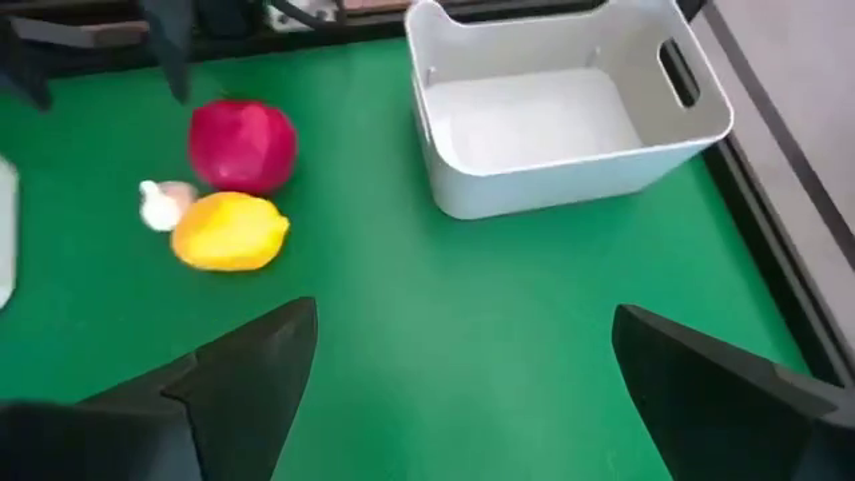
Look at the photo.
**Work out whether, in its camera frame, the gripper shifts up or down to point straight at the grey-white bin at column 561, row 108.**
up

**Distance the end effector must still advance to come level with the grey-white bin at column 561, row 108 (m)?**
0.286 m

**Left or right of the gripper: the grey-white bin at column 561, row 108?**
right

